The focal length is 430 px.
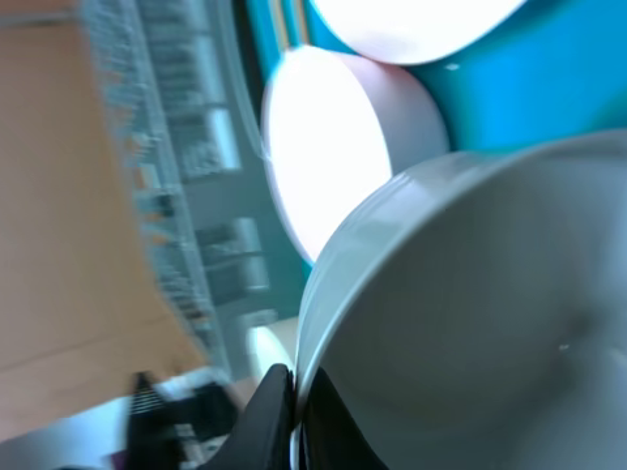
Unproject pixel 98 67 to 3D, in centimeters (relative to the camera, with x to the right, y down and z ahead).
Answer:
(-35.5, -27.7, 68.0)

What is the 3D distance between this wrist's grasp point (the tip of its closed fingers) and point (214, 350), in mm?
256

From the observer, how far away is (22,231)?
2.687 ft

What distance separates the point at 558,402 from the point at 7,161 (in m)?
0.969

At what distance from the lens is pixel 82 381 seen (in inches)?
35.15

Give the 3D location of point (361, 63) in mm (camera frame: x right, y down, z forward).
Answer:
(21, -76, 188)

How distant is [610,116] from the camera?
0.138 m

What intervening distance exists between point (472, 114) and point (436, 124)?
1.6 cm

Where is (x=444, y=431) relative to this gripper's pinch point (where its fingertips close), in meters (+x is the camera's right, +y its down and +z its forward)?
(0.048, 0.031, 0.047)

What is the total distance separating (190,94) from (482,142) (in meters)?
0.214

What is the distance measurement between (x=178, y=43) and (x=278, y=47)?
0.238 feet

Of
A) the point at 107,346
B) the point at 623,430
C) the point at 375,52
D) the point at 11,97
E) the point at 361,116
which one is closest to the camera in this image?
the point at 623,430

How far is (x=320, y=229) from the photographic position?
0.230 meters

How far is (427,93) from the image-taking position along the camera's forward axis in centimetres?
19.8

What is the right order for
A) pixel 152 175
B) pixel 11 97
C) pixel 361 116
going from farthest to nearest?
pixel 11 97 → pixel 152 175 → pixel 361 116

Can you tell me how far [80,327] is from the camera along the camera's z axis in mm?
885

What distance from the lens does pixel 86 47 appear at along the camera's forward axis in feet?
2.815

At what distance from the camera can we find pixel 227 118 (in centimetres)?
31.7

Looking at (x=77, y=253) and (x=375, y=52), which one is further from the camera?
(x=77, y=253)

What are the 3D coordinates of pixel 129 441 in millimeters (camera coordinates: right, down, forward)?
(-170, 192, 384)

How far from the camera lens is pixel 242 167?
0.325 metres

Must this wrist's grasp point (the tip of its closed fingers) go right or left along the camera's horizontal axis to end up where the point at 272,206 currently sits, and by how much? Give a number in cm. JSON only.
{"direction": "left", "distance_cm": 2.9}

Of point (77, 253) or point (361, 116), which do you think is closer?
point (361, 116)

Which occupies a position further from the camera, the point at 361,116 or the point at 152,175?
the point at 152,175

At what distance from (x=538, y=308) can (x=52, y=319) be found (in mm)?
959

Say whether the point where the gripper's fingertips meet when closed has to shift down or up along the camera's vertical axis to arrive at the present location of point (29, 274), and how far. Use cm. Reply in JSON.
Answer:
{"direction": "down", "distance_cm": 4.6}

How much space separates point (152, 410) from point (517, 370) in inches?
17.13
